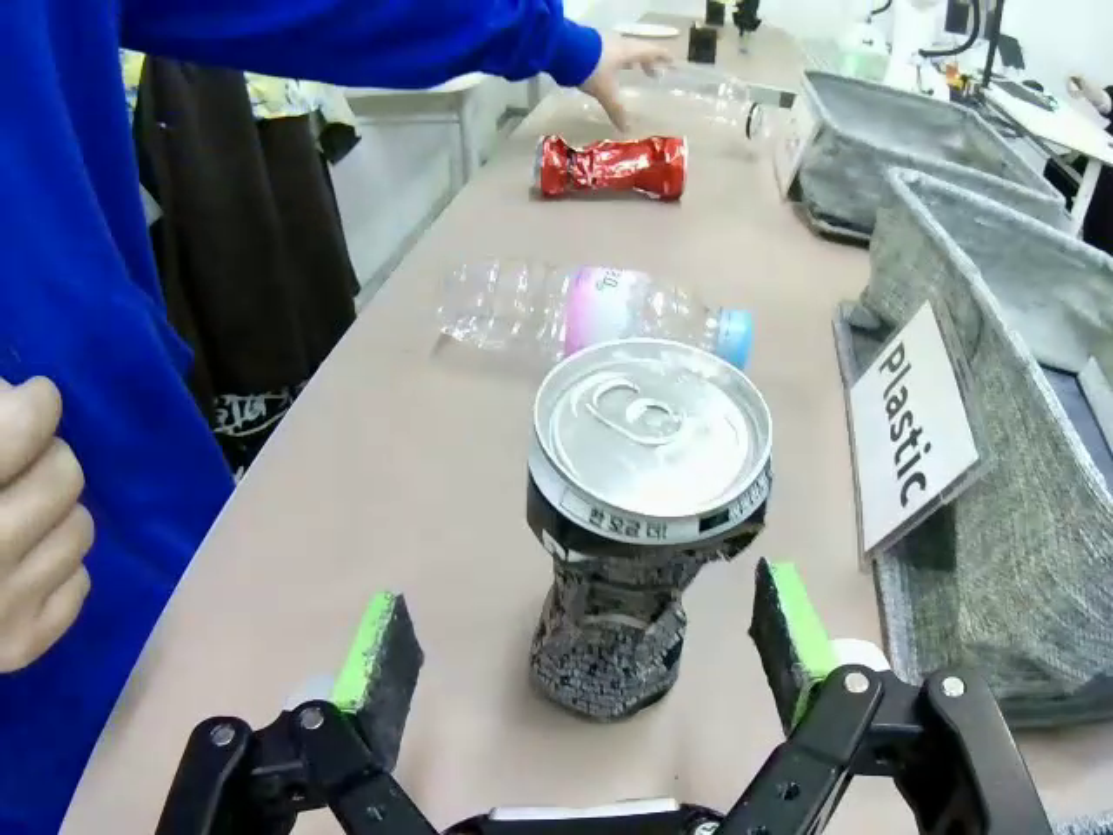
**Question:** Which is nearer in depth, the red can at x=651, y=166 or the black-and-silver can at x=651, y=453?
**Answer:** the black-and-silver can

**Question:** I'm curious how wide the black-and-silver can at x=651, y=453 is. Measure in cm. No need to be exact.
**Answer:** 5 cm

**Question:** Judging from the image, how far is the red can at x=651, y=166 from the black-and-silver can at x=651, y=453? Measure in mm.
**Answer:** 415 mm

